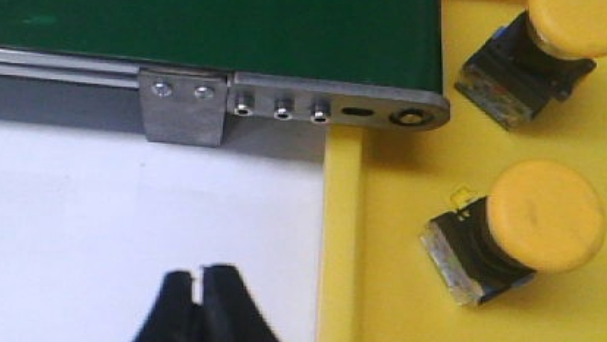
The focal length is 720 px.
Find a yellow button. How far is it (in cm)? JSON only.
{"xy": [547, 222], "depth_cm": 23.6}
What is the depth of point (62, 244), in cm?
30.5
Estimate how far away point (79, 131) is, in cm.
32.4
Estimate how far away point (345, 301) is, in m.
0.273
